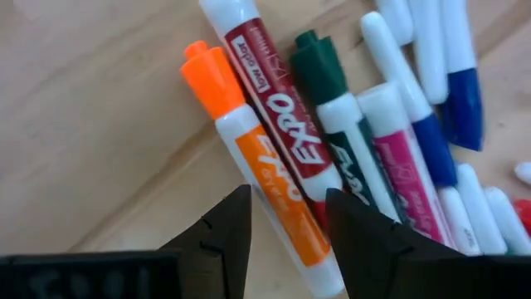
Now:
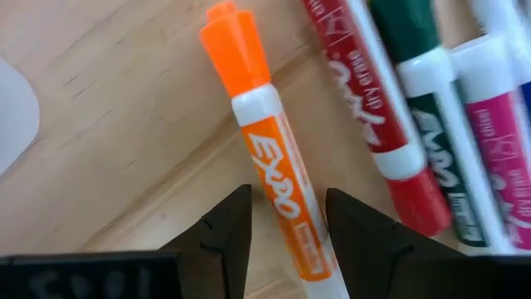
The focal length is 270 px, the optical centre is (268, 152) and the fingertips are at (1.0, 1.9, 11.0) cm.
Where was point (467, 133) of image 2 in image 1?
[374, 162]
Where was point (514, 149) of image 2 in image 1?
[411, 174]
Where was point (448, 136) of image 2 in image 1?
[358, 166]
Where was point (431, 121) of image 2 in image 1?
[344, 154]
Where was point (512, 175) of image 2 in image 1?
[412, 196]
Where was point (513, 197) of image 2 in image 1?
[415, 213]
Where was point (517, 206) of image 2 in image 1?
[419, 221]
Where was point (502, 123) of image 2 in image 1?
[400, 154]
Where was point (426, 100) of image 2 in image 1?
[339, 137]
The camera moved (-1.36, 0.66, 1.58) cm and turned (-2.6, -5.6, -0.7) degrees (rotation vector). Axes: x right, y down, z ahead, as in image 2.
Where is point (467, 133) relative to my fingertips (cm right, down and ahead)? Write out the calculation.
Same point in image 1: (374, 162)
Lens distortion: small
Corrected for the turn = (374, 162) rotated by (2.6, 5.6, 0.7) degrees = (406, 151)
Shift in x = 406 - 467 = -61 px
Pixels from centre = 406 - 268 = 138 px
Depth = (focal length * move right - pixels from centre * move ahead) / shift = (270 * (-1.36) - 138 * 1.58) / (-61) = (-367.2 - 218.04) / (-61) = -585.24 / (-61) = 9.6 cm
Right of the camera = (x - centre x) * depth / focal length = (467 - 268) * 9.6 / 270 = 7.1 cm
Down from the camera = (y - centre y) * depth / focal length = (133 - 152) * 9.6 / 270 = -0.7 cm
Offset = (right, down, depth) - fingertips = (7.1, -0.7, 9.6) - (1.0, 1.9, 11.0) = (6.1, -2.6, -1.4) cm
Is that point where the fingertips would close? no
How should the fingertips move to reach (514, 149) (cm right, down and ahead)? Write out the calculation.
Same point in image 1: (411, 174)
Lens distortion: small
Corrected for the turn = (411, 174) rotated by (2.6, 5.6, 0.7) degrees = (446, 165)
Shift in x = 446 - 514 = -68 px
Pixels from centre = 446 - 268 = 178 px
Depth = (focal length * move right - pixels from centre * move ahead) / shift = (270 * (-1.36) - 178 * 1.58) / (-68) = (-367.2 - 281.24) / (-68) = -648.44 / (-68) = 9.5 cm
Right of the camera = (x - centre x) * depth / focal length = (514 - 268) * 9.5 / 270 = 8.7 cm
Down from the camera = (y - centre y) * depth / focal length = (149 - 152) * 9.5 / 270 = -0.1 cm
Offset = (right, down, depth) - fingertips = (8.7, -0.1, 9.5) - (1.0, 1.9, 11.0) = (7.7, -2.0, -1.5) cm
Is that point where the fingertips would close? no
